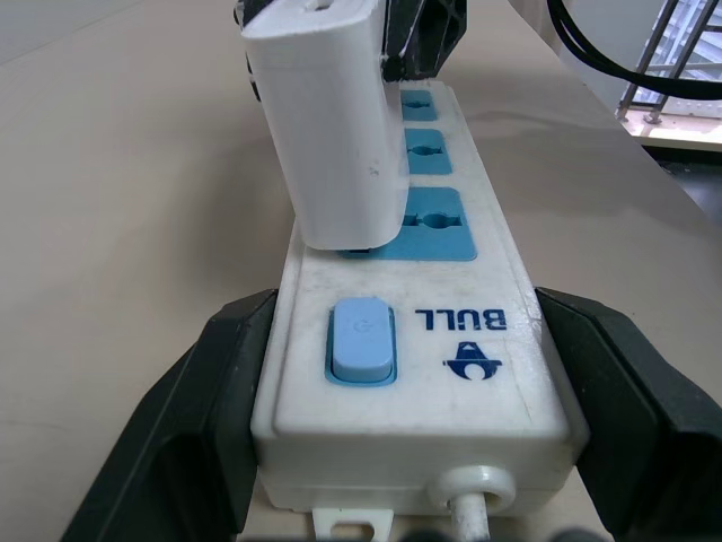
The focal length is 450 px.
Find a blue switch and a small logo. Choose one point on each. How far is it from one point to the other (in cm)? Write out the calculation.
Blue switch: at (362, 341), depth ≈ 8.2 cm
Small logo: at (469, 355), depth ≈ 8.4 cm
Offset across the image ≈ 2.0 cm
Depth offset = 8.4 − 8.2 = 0.2 cm
Distance = √(offset across the image² + depth offset²) = √(2.0² + 0.2²) = 2.0 cm
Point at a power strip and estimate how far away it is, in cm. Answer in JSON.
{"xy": [477, 414], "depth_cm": 7.4}
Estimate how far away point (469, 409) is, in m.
0.075
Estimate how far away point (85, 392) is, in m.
0.111
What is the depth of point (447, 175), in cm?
13.8
